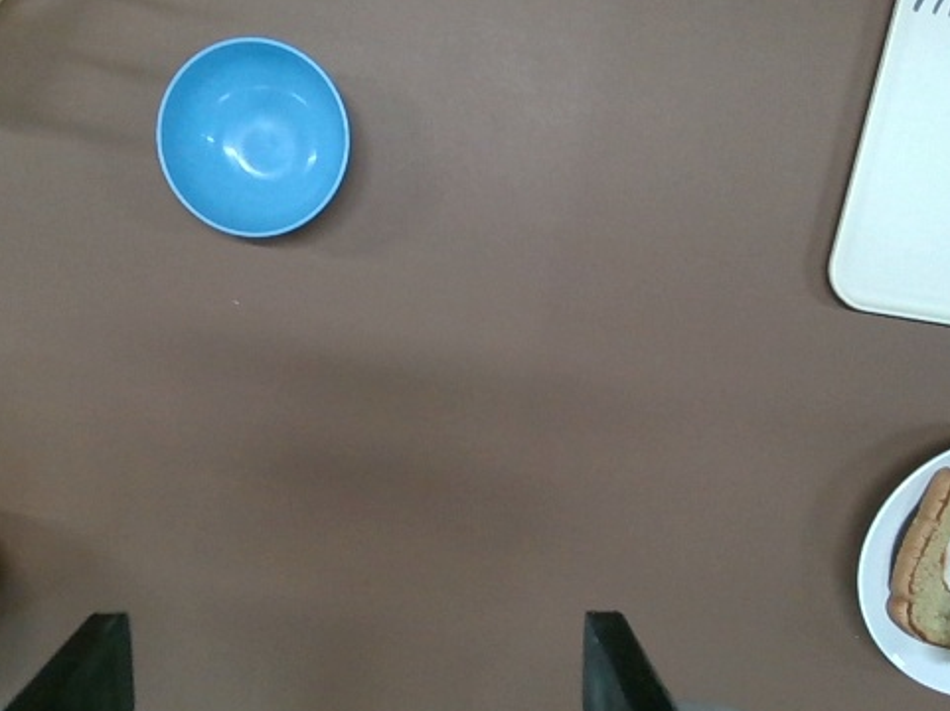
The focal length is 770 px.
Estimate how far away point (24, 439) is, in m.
0.62
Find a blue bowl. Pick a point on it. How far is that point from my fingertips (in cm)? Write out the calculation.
Where the fingertips would meet: pixel (362, 627), depth ≈ 16.4 cm
Blue bowl: pixel (251, 117), depth ≈ 55.7 cm
Forward = object depth - fingertip depth = 55.7 - 16.4 = 39.3 cm
Right of the fingertips ≈ -10.5 cm
Down from the fingertips ≈ -22.3 cm
Total distance = √(forward² + right² + down²) = √(39.3² + (-10.5)² + (-22.3)²) = 46.4 cm
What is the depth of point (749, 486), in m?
0.61
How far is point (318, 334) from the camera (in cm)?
60.0
